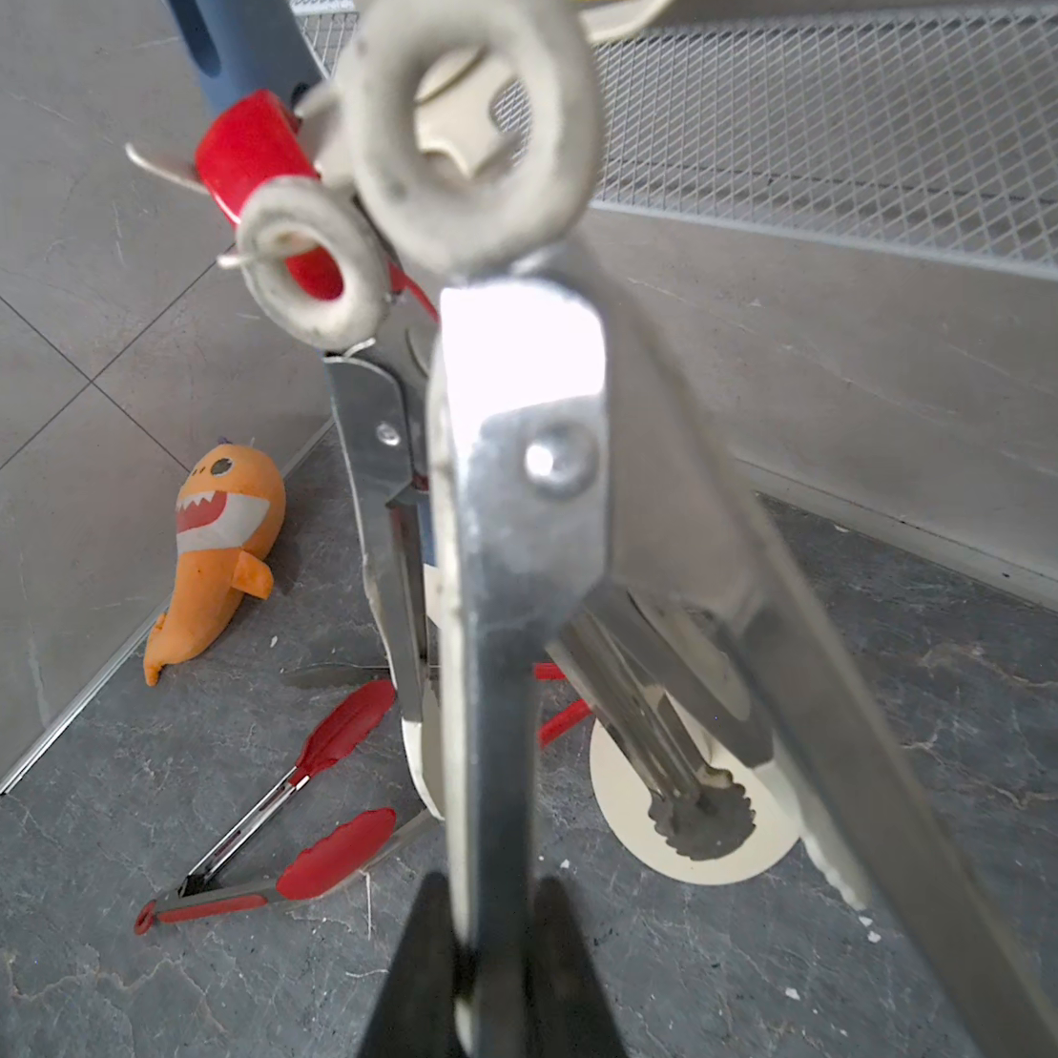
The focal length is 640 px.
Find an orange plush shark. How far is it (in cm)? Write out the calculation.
Pixel: (227, 510)
Endpoints: (178, 561), (272, 581)
Size in pixels = √((272 - 178)² + (581 - 561)²) = 96 px
Real size ≈ 8.4 cm
Distance = focal length × real size / size in pixels = 640 × 8.4 / 96 = 56.0 cm
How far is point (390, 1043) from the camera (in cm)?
6.3
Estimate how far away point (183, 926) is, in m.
0.486
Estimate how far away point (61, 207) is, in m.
0.550
